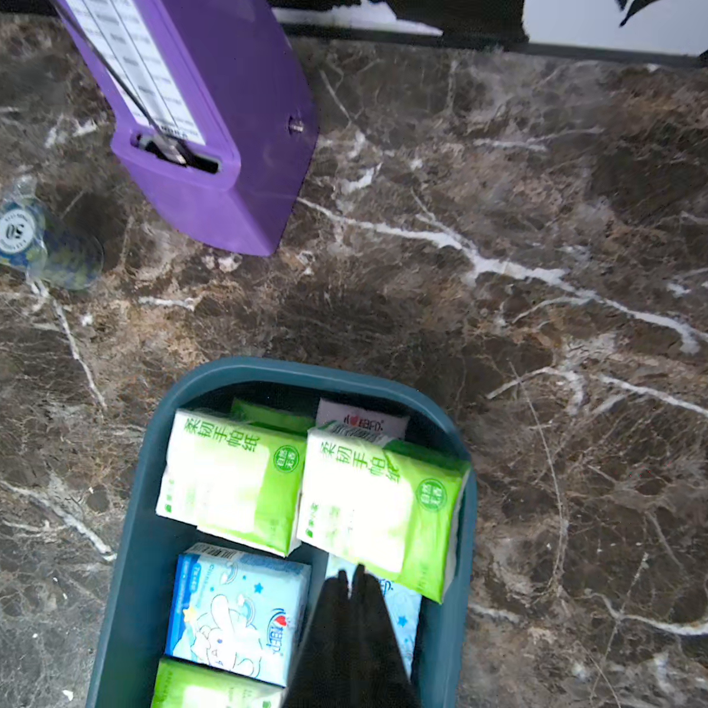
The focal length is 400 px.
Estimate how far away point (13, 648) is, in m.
0.259
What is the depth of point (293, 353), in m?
0.266
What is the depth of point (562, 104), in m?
0.270
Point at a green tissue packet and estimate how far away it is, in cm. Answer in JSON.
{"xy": [190, 687], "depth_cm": 21.3}
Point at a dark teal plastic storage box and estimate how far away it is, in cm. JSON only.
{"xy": [434, 679], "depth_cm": 17.4}
